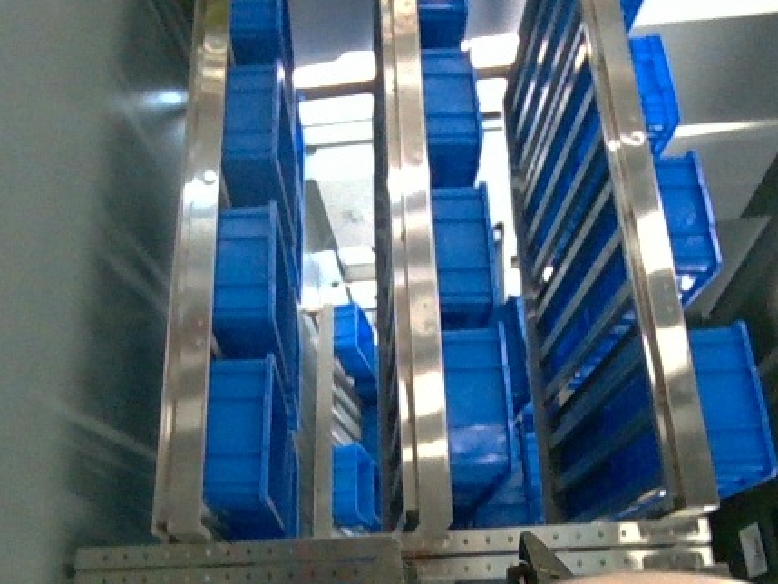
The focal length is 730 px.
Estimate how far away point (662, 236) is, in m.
1.68
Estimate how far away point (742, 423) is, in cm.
156.7
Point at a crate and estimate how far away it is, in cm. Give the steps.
Pixel: (466, 282)
Endpoints: (438, 259), (495, 255)
Apparent span = √((495 - 438)² + (259 - 255)²) = 57 px
Actual span ≈ 14.3 cm
Distance from the camera = focal length · actual span / apparent span = 730 · 14.3 / 57 = 183.1 cm
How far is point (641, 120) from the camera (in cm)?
180.1
